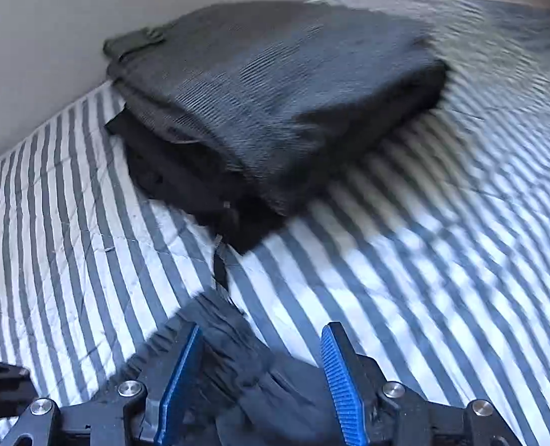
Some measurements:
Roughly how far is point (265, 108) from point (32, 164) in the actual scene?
333 millimetres
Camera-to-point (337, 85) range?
169 millimetres
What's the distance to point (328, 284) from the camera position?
191 millimetres
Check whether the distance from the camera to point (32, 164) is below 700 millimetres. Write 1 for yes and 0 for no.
1
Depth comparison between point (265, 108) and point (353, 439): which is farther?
Point (265, 108)
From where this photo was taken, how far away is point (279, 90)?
172 millimetres
